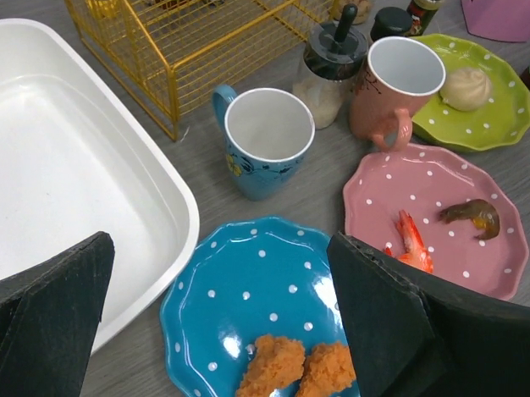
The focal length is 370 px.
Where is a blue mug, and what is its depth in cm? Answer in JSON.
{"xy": [264, 119], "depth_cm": 36.4}
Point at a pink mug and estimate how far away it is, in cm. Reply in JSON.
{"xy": [401, 79], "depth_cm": 41.3}
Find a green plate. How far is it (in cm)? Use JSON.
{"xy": [488, 128], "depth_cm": 46.5}
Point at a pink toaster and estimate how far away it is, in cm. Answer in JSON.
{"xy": [504, 13], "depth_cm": 52.3}
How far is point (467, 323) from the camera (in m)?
0.066
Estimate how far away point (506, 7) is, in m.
0.515
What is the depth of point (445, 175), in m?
0.427
